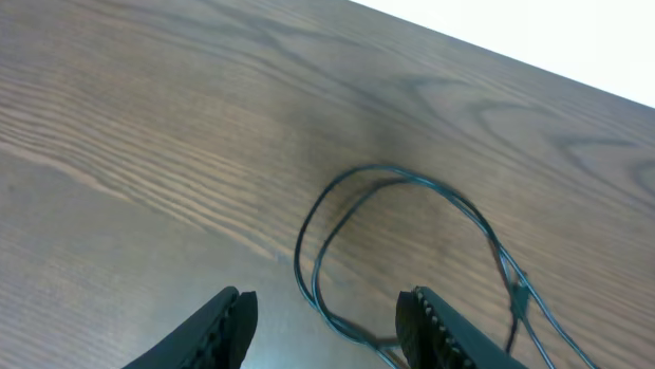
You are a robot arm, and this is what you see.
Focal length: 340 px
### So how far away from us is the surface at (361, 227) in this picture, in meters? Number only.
0.357

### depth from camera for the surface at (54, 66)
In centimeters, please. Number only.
39.4

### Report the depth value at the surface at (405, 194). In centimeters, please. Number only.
37.4

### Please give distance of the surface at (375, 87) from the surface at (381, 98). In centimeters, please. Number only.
1.8

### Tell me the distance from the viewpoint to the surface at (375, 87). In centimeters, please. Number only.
41.7

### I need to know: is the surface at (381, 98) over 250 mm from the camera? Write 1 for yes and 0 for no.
1

